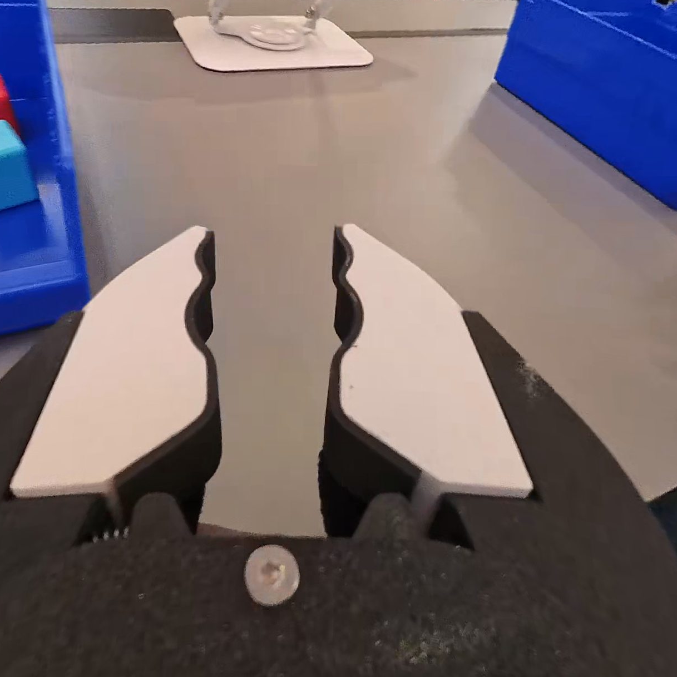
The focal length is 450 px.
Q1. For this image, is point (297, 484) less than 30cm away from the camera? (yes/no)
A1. Yes

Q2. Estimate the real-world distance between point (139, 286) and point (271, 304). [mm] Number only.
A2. 174

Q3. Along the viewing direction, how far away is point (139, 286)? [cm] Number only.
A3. 9.4

